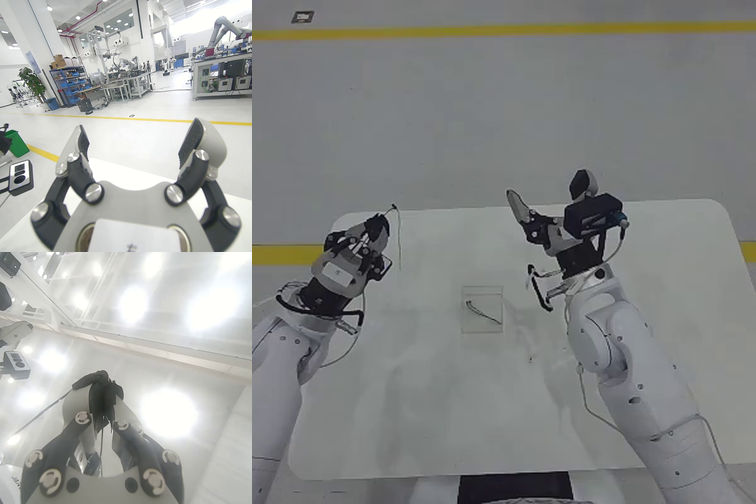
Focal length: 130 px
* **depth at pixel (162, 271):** 11 feet.
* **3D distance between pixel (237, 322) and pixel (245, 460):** 7 feet.
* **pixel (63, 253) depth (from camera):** 16 feet.
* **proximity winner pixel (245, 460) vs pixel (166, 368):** Pixel (245, 460).
